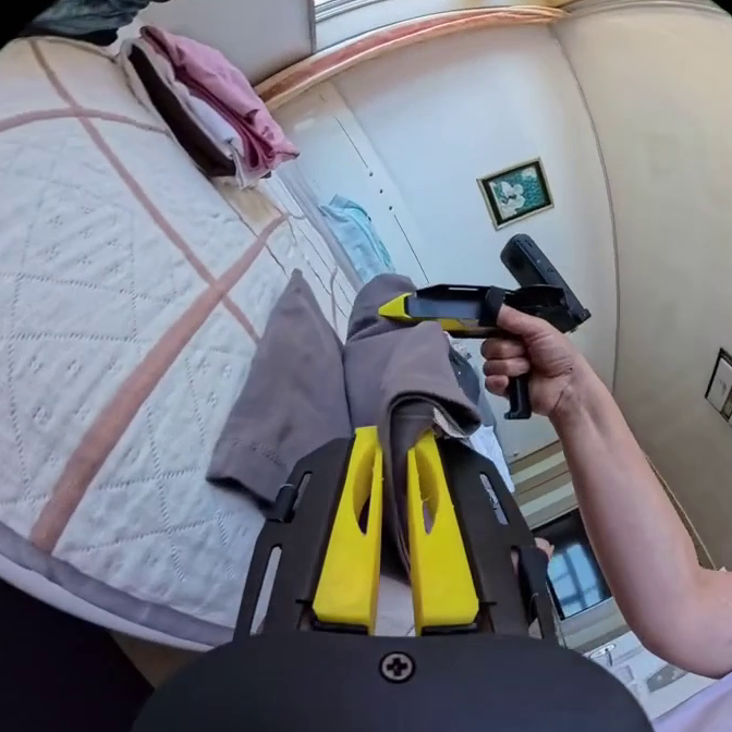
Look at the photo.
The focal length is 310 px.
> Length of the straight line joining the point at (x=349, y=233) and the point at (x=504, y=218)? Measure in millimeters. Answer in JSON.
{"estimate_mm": 1413}
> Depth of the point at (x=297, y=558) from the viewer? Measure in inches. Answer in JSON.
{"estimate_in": 2.6}
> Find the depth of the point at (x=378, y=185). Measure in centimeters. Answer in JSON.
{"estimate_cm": 209.5}
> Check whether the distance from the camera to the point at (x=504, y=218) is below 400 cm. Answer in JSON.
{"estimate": true}
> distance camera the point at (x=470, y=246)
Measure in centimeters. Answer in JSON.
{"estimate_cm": 245.1}
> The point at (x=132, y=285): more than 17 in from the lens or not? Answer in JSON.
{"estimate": false}
